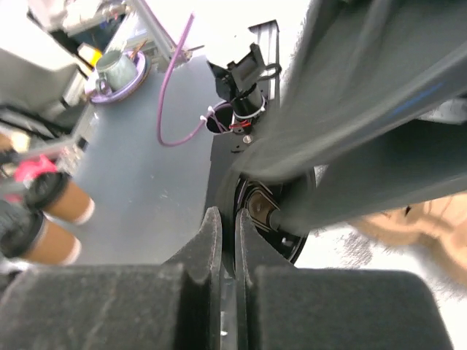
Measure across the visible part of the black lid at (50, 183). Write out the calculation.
True span ≈ 8.5 cm
Edges: (28, 206), (62, 172)
Span in the image = √((62 − 28)² + (206 − 172)²) = 48 px
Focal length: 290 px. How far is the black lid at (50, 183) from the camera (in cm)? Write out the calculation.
Distance from the camera = focal length × true span / span in the image = 290 × 8.5 / 48 = 51.4 cm
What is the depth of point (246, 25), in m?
0.748
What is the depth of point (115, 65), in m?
0.726
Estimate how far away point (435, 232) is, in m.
0.277
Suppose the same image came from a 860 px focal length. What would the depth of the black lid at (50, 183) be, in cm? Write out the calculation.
Distance from the camera = focal length × true span / span in the image = 860 × 8.5 / 48 = 152.3 cm
